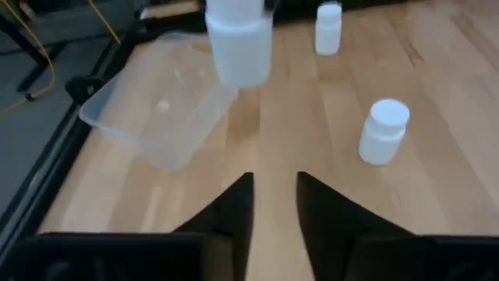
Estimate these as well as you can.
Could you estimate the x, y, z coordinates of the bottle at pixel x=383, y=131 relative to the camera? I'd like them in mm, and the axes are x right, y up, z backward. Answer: (130, 11, -247)
